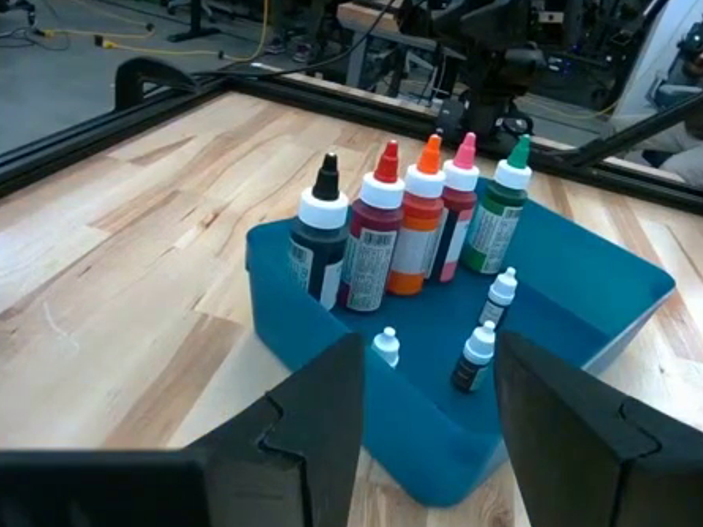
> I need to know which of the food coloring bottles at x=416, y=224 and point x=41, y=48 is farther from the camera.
Point x=41, y=48
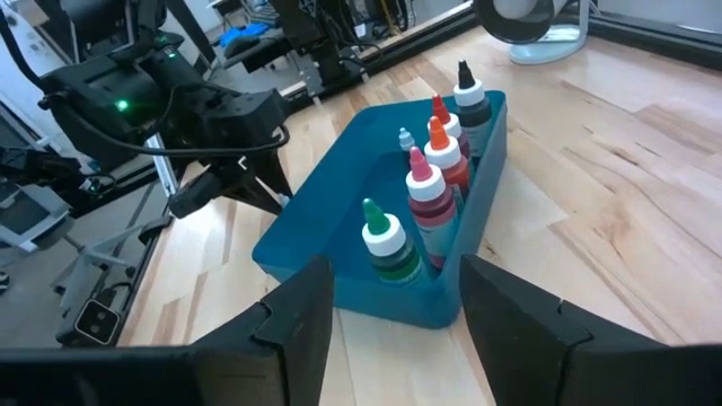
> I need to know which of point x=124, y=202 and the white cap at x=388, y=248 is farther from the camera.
Point x=124, y=202
